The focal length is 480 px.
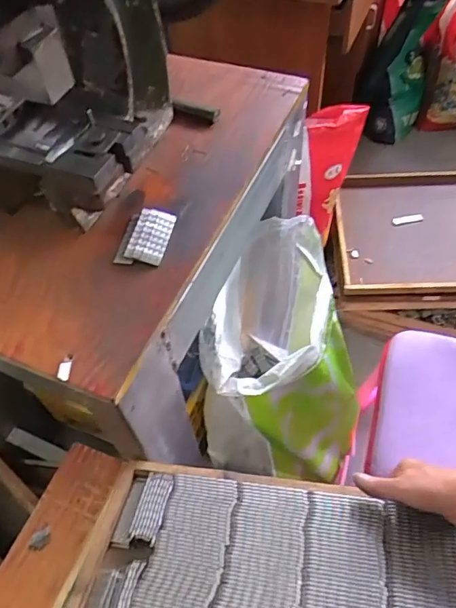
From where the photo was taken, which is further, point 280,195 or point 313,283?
point 313,283

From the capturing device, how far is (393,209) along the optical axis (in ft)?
4.447

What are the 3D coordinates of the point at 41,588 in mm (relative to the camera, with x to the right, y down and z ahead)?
(-222, 338, 568)

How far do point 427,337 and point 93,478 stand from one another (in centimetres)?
55.8

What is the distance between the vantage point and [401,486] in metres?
0.485

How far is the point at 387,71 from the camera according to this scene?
1.894 meters

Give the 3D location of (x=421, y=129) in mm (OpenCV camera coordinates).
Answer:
(786, -712, 1950)

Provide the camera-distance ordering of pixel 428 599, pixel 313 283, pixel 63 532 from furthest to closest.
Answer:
pixel 313 283 > pixel 63 532 > pixel 428 599

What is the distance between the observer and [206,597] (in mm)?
469

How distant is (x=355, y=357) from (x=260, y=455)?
2.049ft

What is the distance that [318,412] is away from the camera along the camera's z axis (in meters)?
1.002

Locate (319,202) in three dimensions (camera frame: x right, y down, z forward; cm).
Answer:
(20.5, -22.6, 106.6)

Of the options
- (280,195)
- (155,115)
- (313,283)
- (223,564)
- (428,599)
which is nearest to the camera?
(428,599)

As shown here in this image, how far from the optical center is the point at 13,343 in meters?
0.493

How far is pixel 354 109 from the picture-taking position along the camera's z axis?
3.194 ft

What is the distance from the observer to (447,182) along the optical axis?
1.419 m

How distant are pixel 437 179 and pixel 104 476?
1.262m

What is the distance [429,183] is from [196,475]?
119.5 cm

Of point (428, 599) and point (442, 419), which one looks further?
point (442, 419)

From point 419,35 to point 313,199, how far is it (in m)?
1.118

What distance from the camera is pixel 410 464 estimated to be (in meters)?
0.501

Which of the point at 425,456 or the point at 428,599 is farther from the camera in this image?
the point at 425,456

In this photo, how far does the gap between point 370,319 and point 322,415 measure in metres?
0.387
